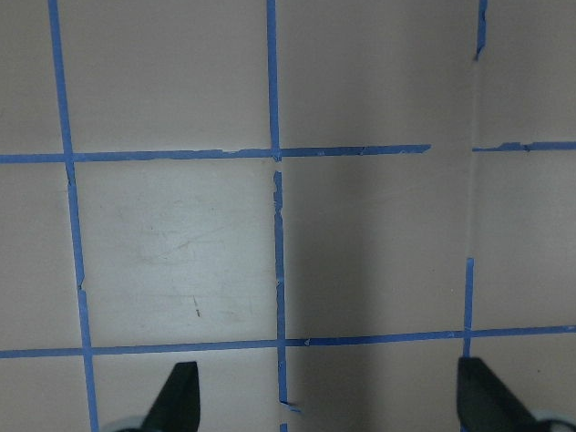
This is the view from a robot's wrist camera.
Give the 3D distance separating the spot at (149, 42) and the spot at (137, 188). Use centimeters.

16.6 cm

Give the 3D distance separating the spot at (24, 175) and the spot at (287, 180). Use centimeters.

30.8 cm

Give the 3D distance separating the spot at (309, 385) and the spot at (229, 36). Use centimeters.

44.1 cm

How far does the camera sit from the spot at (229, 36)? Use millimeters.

481 mm

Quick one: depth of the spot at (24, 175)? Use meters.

0.495 m

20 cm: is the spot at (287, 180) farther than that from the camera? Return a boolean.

true

